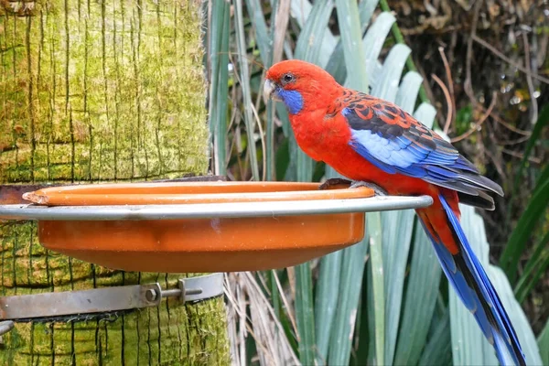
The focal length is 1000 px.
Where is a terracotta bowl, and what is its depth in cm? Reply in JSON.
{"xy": [197, 231], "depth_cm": 82.9}
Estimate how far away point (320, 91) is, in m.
1.215
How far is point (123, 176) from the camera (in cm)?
99.0
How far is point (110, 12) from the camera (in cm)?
98.5
